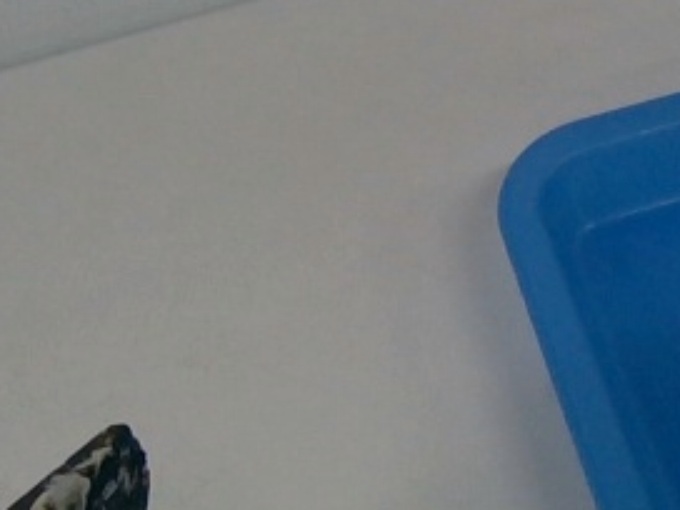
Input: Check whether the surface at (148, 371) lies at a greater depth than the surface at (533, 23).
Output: nope
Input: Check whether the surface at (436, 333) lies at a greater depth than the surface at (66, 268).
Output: nope
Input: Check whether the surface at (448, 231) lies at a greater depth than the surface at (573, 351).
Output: yep
